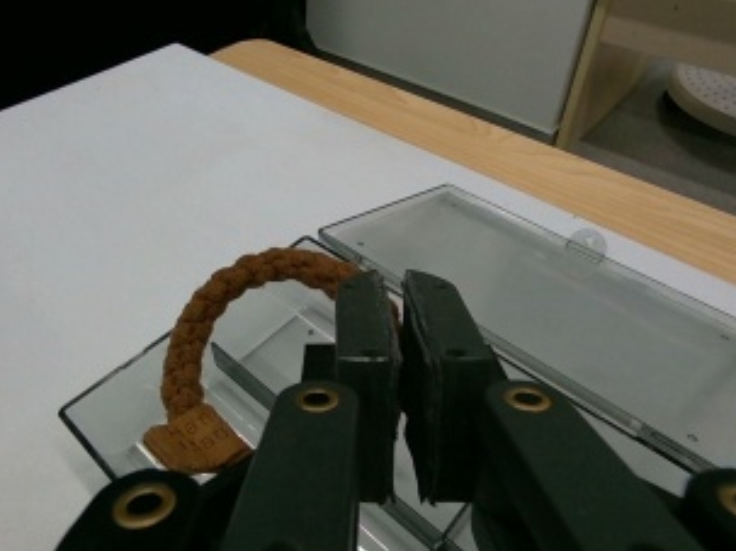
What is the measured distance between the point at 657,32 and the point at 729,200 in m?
0.474

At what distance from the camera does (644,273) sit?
0.942ft

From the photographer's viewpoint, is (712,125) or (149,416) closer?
(149,416)

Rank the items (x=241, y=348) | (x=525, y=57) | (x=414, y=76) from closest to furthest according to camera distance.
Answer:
(x=241, y=348) < (x=525, y=57) < (x=414, y=76)

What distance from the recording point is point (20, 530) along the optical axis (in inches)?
7.42

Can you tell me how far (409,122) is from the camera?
17.22 inches

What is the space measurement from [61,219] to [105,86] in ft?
0.594

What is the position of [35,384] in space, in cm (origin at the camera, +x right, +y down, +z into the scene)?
(-15.2, 5.0, 23.3)

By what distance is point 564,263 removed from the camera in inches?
11.46

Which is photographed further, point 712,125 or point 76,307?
point 712,125

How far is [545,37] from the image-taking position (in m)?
1.271

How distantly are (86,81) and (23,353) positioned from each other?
29.7 centimetres

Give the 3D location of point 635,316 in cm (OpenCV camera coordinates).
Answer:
(13.2, 2.1, 26.6)

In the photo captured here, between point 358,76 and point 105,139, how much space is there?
23.3cm

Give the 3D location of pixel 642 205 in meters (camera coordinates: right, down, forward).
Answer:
(0.186, -0.048, 0.366)

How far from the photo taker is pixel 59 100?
422 millimetres

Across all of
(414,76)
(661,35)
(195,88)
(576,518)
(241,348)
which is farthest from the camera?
(414,76)

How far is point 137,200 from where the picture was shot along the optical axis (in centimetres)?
32.9

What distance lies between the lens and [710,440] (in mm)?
220

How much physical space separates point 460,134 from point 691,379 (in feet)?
0.834

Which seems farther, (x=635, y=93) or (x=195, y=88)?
(x=635, y=93)

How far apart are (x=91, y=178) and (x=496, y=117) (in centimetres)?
128.2

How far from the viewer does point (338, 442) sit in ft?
0.200
